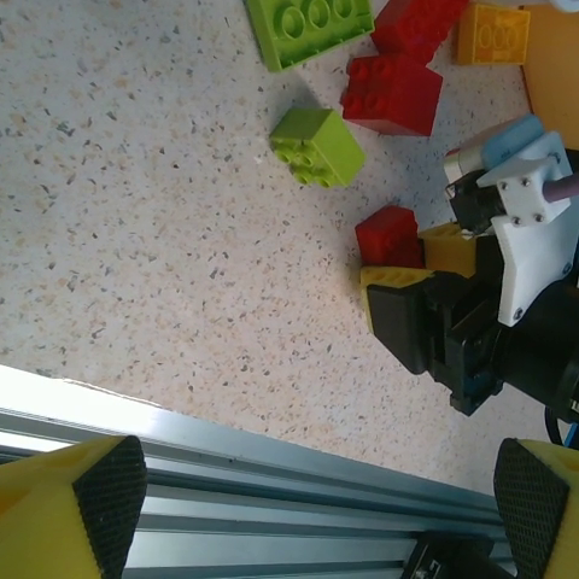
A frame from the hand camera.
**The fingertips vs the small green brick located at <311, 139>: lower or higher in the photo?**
Lower.

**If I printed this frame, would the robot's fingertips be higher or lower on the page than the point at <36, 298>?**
Lower.

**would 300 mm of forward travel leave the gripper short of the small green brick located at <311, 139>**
No.

